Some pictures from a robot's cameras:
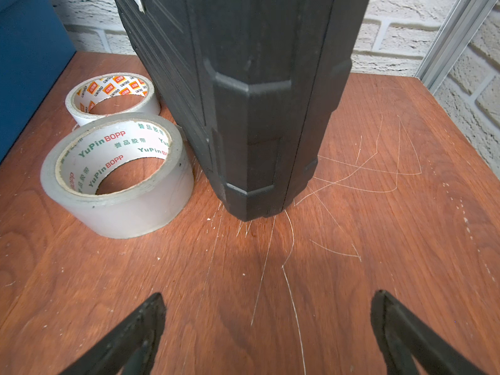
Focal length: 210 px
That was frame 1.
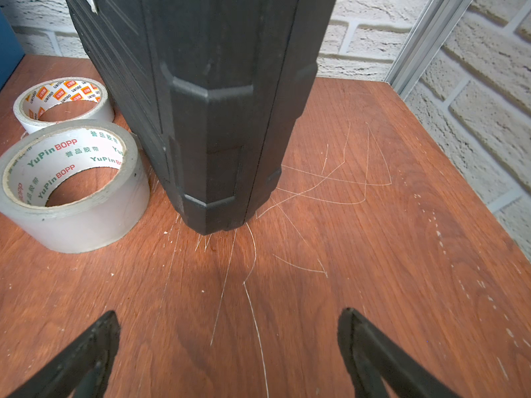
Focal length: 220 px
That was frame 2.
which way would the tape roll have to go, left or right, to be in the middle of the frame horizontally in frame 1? right
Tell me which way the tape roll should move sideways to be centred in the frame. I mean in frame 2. right
